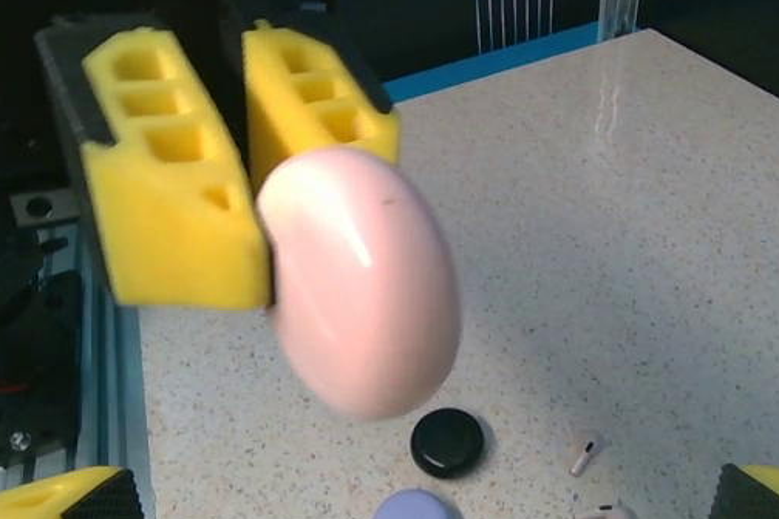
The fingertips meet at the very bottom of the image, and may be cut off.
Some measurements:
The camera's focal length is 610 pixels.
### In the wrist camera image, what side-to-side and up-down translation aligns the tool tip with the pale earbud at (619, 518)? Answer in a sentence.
The in-plane displacement between the gripper axis and the pale earbud at (619, 518) amounts to 117 mm right and 214 mm down.

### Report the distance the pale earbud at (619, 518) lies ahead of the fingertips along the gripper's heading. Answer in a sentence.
Moving straight along its axis, the tool tip reaches the level of the pale earbud at (619, 518) after 187 mm.

